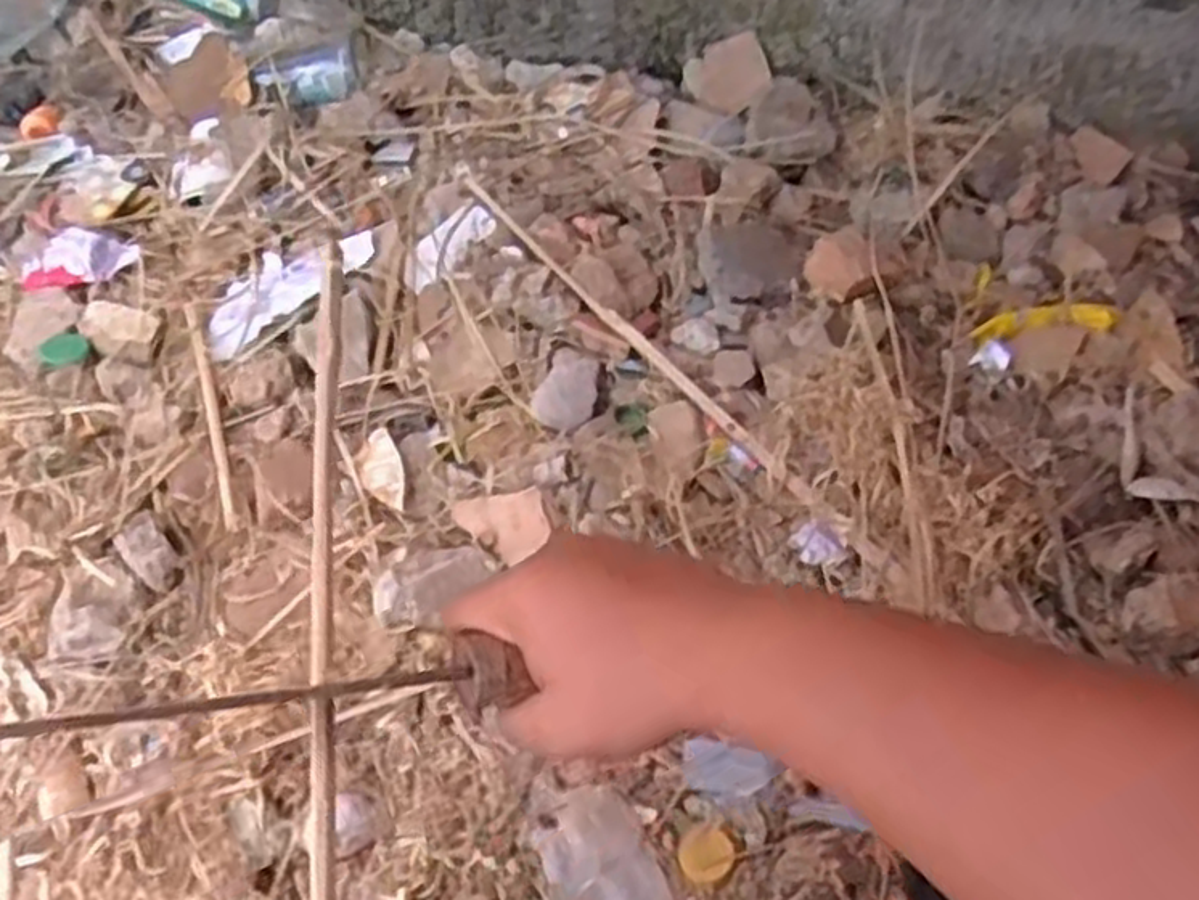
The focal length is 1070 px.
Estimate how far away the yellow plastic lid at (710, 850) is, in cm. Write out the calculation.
Edges: (707, 822), (707, 887)
True size ~ 4.6 cm
Size in pixels = 887 - 822 = 65 px
Depth = focal length * true size / size in pixels = 1070 * 4.6 / 65 = 75.7 cm
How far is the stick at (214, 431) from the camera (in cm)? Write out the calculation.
Edges: (191, 301), (234, 531)
True size ~ 20.9 cm
Size in pixels = sqrt((234 - 191)**2 + (531 - 301)**2) = 234 px
Depth = focal length * true size / size in pixels = 1070 * 20.9 / 234 = 95.6 cm
